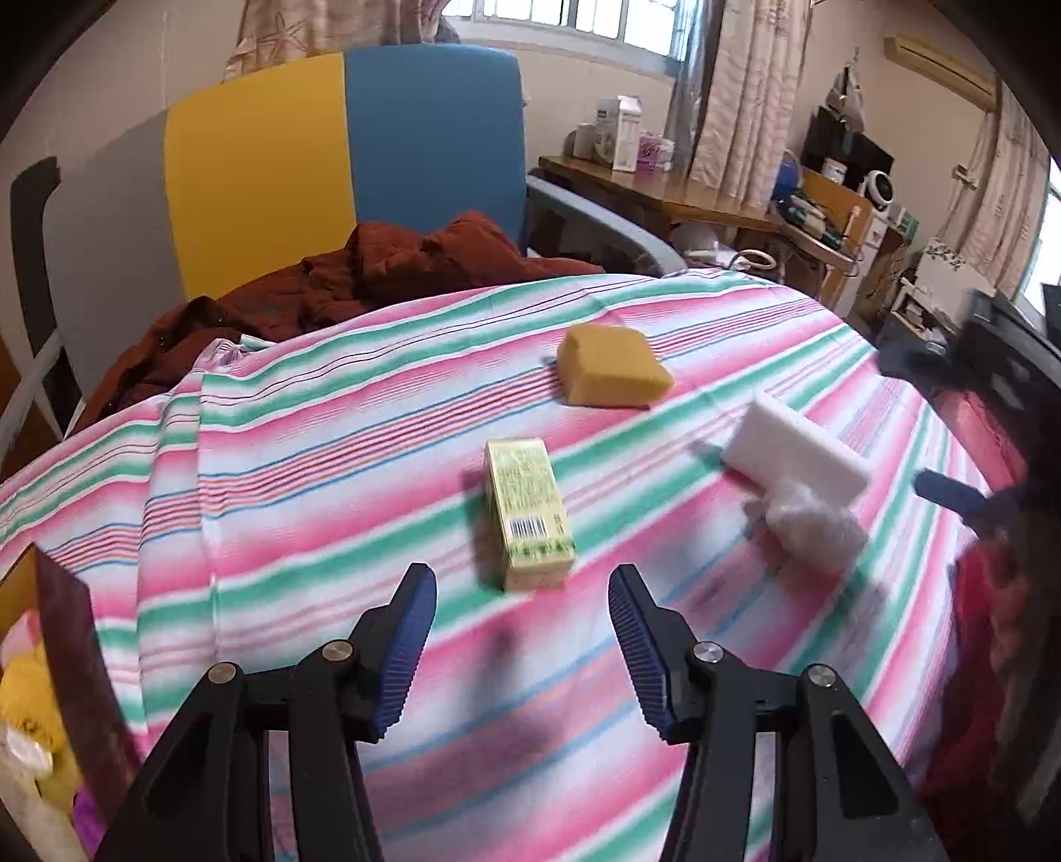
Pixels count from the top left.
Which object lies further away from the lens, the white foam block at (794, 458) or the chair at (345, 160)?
I'd go with the chair.

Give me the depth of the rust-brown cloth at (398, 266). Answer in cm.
Looks like 41.5 cm.

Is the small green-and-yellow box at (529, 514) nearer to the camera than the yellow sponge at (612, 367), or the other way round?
The small green-and-yellow box, I think.

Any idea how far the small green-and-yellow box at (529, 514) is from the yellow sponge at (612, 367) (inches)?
Roughly 5.0 in in a straight line.

